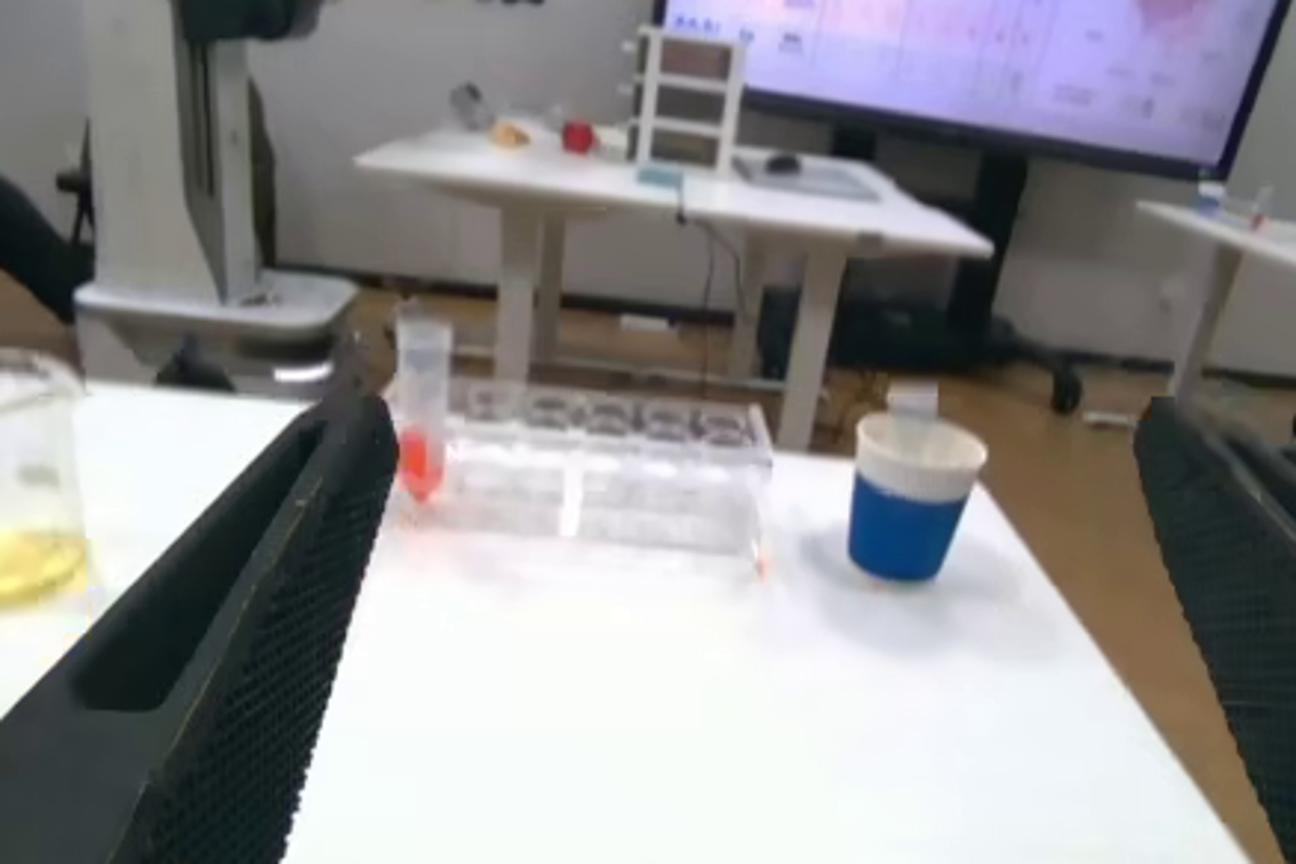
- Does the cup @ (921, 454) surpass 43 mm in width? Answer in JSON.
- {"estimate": true}
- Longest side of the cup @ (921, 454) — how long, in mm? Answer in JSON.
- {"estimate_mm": 103}
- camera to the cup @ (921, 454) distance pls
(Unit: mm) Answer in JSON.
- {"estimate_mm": 595}
